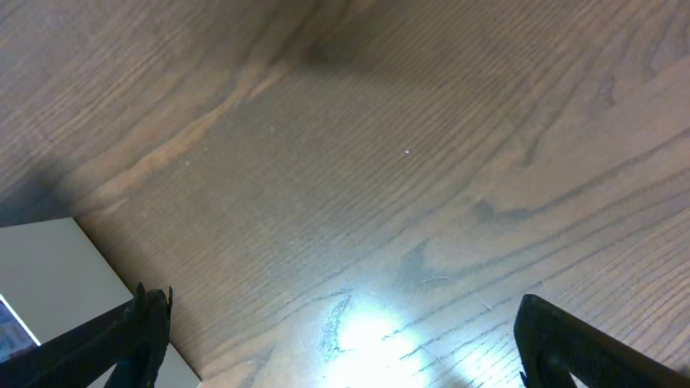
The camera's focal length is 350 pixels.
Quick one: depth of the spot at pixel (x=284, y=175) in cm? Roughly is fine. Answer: about 30 centimetres
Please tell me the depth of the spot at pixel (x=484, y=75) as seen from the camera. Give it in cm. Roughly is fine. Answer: about 28 centimetres
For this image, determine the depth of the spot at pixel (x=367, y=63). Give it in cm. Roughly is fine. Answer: about 28 centimetres
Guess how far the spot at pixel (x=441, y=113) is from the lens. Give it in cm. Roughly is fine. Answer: about 28 centimetres
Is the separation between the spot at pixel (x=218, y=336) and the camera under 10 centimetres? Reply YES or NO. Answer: NO
